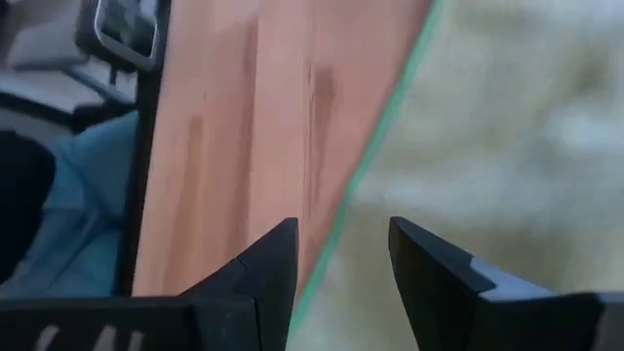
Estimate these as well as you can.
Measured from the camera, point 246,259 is 3 in away.
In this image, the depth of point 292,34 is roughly 8 in.
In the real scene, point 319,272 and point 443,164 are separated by 3 in, point to point.
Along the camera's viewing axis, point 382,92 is 7 in out.
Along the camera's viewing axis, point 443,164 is 6 in out.
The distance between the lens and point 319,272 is 6 in.
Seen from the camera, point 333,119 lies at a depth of 7 in.
